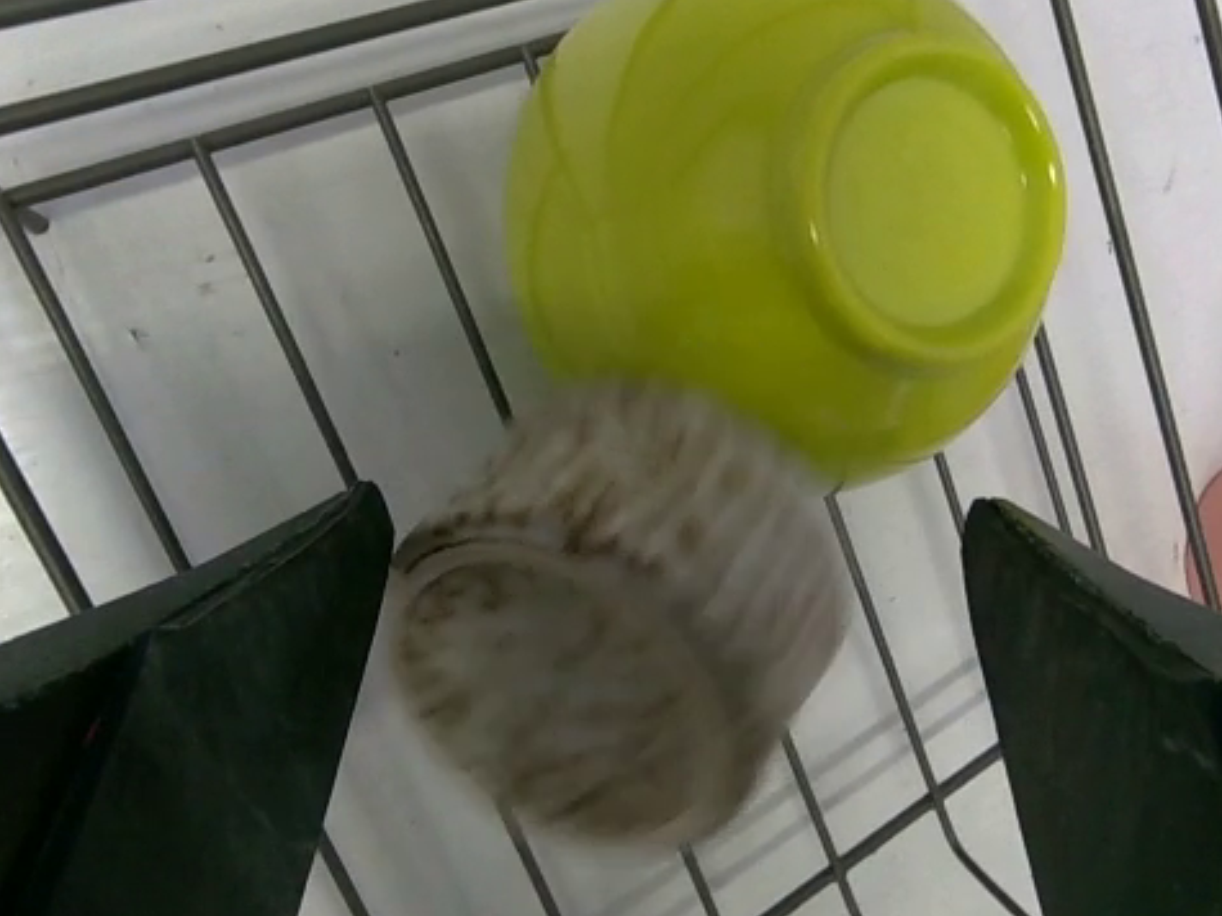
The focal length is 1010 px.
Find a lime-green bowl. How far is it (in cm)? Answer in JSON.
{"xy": [788, 196], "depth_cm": 14.7}
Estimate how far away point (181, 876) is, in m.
0.093
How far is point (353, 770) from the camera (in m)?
0.197
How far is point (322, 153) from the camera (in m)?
0.189
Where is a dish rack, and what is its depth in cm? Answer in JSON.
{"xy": [24, 209], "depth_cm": 16.9}
